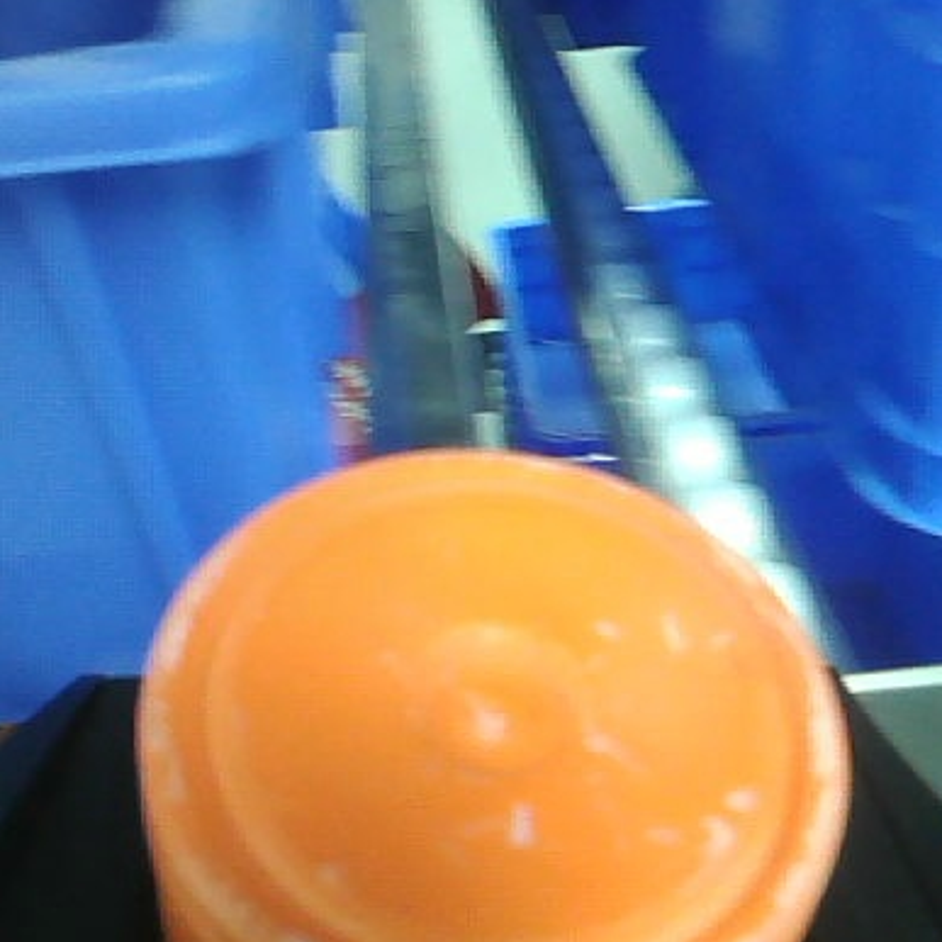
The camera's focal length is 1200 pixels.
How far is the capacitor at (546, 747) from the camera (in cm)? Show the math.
Physical span: about 4.8 cm
Edges: (137, 747), (845, 747)
Apparent span = 845 - 137 = 708 px
Distance = focal length * physical span / apparent span = 1200 * 4.8 / 708 = 8.1 cm
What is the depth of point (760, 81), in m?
0.425
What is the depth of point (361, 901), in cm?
7.2
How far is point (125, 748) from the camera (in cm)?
9.6
